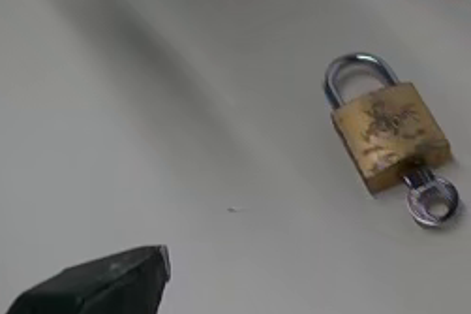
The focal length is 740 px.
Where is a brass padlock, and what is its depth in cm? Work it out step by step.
Position in the image: (385, 125)
Edge pixels: (355, 160), (432, 119)
Apparent size = √((432 - 355)² + (160 - 119)²) = 87 px
Actual size ≈ 2.2 cm
Distance = focal length · actual size / apparent size = 740 · 2.2 / 87 = 18.7 cm
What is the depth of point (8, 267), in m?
0.182
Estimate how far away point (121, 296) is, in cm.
8.4
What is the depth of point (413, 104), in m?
0.185
